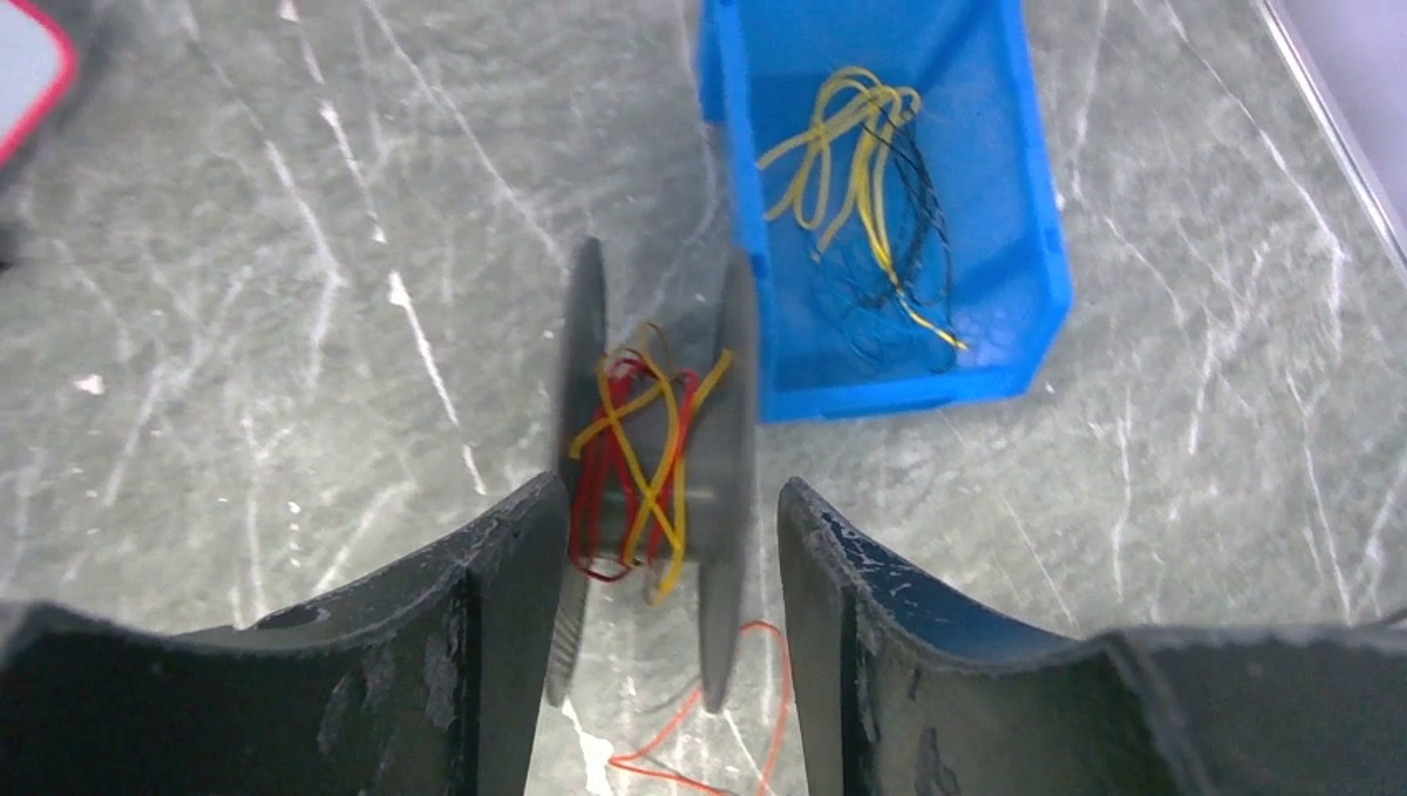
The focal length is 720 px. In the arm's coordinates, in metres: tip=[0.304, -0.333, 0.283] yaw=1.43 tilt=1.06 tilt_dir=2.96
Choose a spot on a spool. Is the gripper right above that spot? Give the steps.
Spool: pixel (720, 481)
Going straight down, the gripper lands at: (657, 503)
Offset right in the image: about 0.023 m
Offset up in the image: about 0.008 m
Image right, in the arm's axes = (cos(yaw), sin(yaw)) = (cos(1.43), sin(1.43)) = (0.140, 0.990)
Image up, in the arm's axes = (-sin(yaw), cos(yaw)) = (-0.990, 0.140)
Move = offset right * image right + offset up * image up = 0.023 * (0.140, 0.990) + 0.008 * (-0.990, 0.140) = (-0.005, 0.024) m
Target = tip + move = (0.304, -0.333) + (-0.005, 0.024) = (0.299, -0.309) m
Length of the move = sqrt((-0.005)^2 + 0.024^2) = 0.025 m
Lined up (within 0.02 m)? 0.025 >= 0.02, so no
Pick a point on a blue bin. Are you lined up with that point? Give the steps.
Blue bin: pixel (939, 45)
Going straight down, the gripper lands at: (657, 503)
Offset right in the image: about 0.159 m
Offset up in the image: about 0.269 m
Image right, in the arm's axes = (cos(yaw), sin(yaw)) = (cos(1.43), sin(1.43)) = (0.140, 0.990)
Image up, in the arm's axes = (-sin(yaw), cos(yaw)) = (-0.990, 0.140)
Move = offset right * image right + offset up * image up = 0.159 * (0.140, 0.990) + 0.269 * (-0.990, 0.140) = (-0.244, 0.195) m
Target = tip + move = (0.304, -0.333) + (-0.244, 0.195) = (0.060, -0.138) m
Length of the move = sqrt((-0.244)^2 + 0.195^2) = 0.312 m
Lined up (within 0.02 m)? 0.312 >= 0.02, so no
